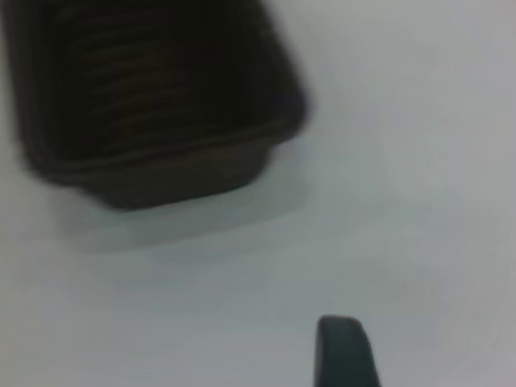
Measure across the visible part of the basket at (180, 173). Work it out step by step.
Actual size: about 18.4 cm
Opposite edges: (9, 74), (277, 31)
Apparent size = sqrt((277 - 9)^2 + (74 - 31)^2) = 271 px
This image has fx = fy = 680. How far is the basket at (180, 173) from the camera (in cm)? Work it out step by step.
Distance = focal length * actual size / apparent size = 680 * 18.4 / 271 = 46.2 cm
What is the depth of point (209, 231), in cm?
51.8
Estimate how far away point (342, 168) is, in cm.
55.0
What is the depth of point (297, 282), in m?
0.494
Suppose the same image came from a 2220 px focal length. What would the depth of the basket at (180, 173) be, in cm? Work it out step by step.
Distance = focal length * actual size / apparent size = 2220 * 18.4 / 271 = 150.7 cm
